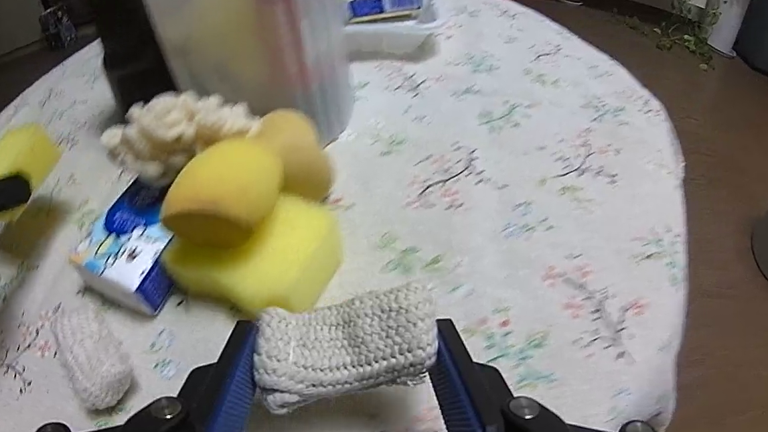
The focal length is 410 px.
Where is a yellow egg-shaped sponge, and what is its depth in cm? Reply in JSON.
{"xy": [227, 189], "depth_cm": 14.4}
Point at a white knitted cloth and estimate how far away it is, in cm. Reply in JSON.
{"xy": [380, 337], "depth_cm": 10.2}
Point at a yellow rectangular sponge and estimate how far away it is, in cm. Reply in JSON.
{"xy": [287, 262], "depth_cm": 16.2}
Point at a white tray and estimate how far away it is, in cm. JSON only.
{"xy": [373, 38], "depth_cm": 31.0}
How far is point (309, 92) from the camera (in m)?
0.221
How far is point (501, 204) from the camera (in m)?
0.206
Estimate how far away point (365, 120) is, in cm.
26.4
